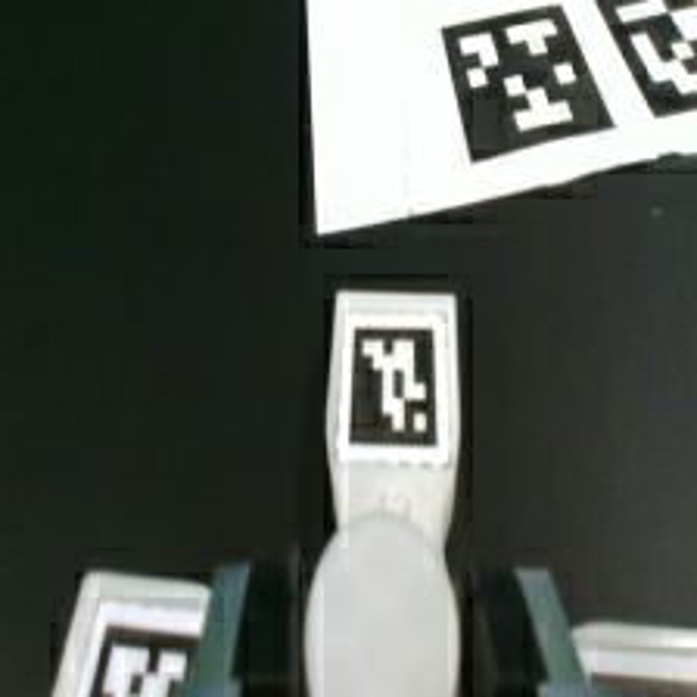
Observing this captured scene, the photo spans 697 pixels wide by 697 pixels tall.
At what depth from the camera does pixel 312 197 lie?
16.3cm

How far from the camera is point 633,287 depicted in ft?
0.445

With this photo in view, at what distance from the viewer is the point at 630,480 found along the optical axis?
11.4 centimetres

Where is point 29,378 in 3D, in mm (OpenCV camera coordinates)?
(-94, 6, 143)

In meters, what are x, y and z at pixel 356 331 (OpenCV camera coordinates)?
(0.001, -0.002, 0.122)

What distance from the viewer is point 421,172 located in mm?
163

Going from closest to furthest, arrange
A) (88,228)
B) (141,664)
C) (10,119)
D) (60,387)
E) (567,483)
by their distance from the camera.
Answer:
(141,664) < (567,483) < (60,387) < (88,228) < (10,119)

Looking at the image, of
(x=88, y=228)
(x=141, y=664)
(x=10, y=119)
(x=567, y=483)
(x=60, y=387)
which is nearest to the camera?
(x=141, y=664)

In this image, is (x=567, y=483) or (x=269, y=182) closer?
(x=567, y=483)

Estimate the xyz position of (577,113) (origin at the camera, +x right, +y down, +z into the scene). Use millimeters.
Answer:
(76, -44, 167)

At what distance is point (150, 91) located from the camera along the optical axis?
0.198m

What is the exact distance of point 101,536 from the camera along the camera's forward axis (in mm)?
121

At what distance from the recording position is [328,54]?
0.196 m

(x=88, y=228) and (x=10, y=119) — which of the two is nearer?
(x=88, y=228)

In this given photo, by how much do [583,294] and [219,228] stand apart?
0.111 meters

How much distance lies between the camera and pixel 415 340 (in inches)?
4.71

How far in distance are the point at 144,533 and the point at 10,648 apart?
0.103ft

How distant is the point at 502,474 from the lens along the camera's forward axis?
0.117 meters

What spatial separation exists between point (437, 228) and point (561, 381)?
4.6 cm

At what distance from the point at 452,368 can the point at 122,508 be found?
0.084m

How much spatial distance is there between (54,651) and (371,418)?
0.077m

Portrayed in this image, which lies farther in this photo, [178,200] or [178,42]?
[178,42]

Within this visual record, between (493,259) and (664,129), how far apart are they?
67mm
